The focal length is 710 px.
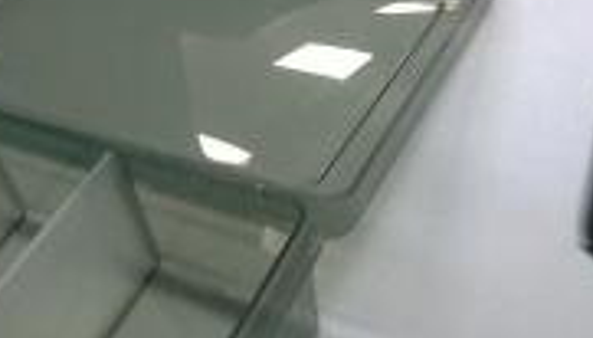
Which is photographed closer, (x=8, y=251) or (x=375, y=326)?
(x=375, y=326)

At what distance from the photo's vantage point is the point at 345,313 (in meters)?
0.173

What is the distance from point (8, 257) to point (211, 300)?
62 mm

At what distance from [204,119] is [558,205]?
10.5cm

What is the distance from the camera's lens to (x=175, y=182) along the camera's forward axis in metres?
0.151

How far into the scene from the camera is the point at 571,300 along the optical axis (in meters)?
0.168

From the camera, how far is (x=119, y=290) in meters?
0.171

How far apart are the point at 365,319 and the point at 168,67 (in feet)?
0.393

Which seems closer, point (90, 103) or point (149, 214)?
point (149, 214)

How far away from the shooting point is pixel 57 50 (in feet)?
0.853

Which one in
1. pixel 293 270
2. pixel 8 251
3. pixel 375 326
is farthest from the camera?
pixel 8 251

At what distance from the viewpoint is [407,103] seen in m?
0.183

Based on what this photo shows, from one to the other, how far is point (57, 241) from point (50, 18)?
0.159 m

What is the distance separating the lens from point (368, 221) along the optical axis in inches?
7.50

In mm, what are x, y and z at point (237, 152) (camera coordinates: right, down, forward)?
(-18, -5, 212)

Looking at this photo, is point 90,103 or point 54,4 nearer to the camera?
point 90,103

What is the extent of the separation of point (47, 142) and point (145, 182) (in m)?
0.030

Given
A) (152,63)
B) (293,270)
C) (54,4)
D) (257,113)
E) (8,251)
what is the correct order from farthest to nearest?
(54,4)
(152,63)
(257,113)
(8,251)
(293,270)

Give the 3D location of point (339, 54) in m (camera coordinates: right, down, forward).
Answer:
(0.014, -0.038, 0.238)

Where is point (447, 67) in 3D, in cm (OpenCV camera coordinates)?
(4.3, -3.0, 21.1)

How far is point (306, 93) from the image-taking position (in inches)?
8.92

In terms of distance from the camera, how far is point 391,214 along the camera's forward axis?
0.191m

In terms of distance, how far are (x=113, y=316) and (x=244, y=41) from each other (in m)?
0.116
